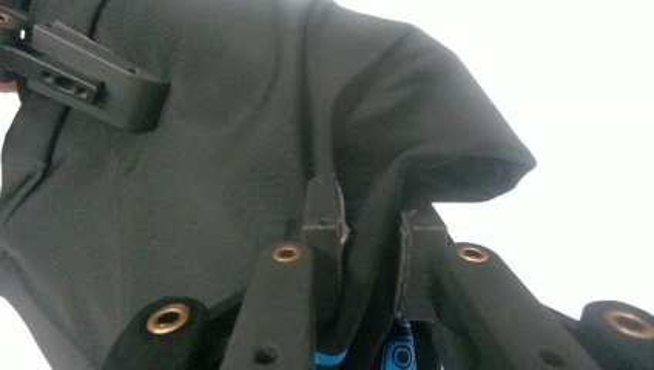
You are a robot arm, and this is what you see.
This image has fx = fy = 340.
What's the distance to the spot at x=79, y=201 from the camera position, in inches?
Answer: About 6.3 in.
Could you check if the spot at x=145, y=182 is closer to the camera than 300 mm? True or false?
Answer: True.
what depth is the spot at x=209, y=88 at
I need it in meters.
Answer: Looks like 0.147 m.
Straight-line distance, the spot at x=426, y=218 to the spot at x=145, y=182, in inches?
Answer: That's roughly 4.9 in.
